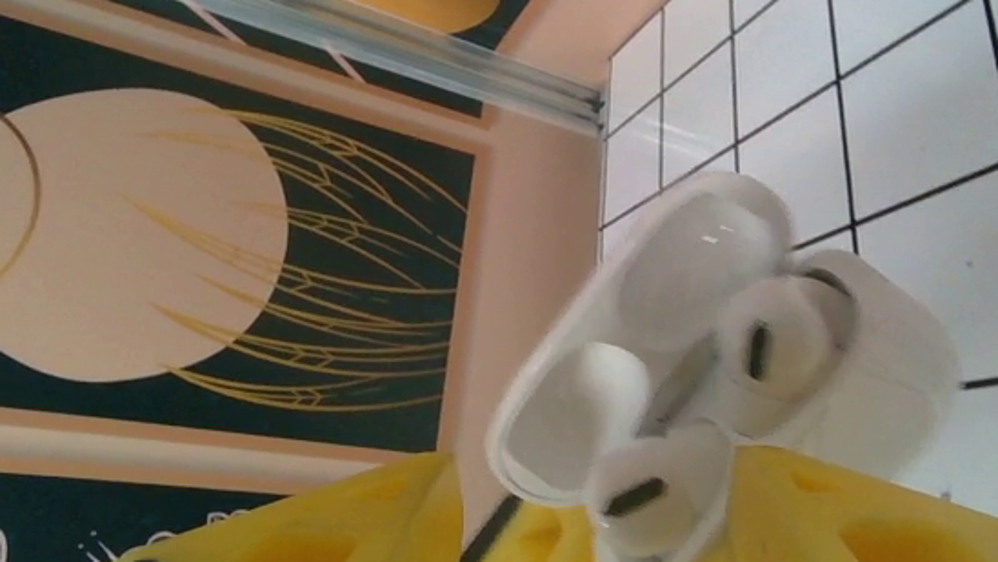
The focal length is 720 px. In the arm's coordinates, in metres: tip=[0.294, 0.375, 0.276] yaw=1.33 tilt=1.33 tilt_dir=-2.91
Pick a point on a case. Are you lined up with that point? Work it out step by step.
Case: pixel (882, 361)
Where the gripper would land if lowered vertically: (653, 493)
Offset right in the image: about 0.024 m
Offset up in the image: about 0.014 m
Image right, in the arm's axes = (cos(yaw), sin(yaw)) = (cos(1.33), sin(1.33)) = (0.238, 0.971)
Image up, in the arm's axes = (-sin(yaw), cos(yaw)) = (-0.971, 0.238)
Move = offset right * image right + offset up * image up = 0.024 * (0.238, 0.971) + 0.014 * (-0.971, 0.238) = (-0.008, 0.027) m
Goal = tip + move = (0.294, 0.375) + (-0.008, 0.027) = (0.286, 0.402) m
Length of the move = sqrt((-0.008)^2 + 0.027^2) = 0.028 m
Lined up (within 0.02 m)? 0.028 >= 0.02, so no
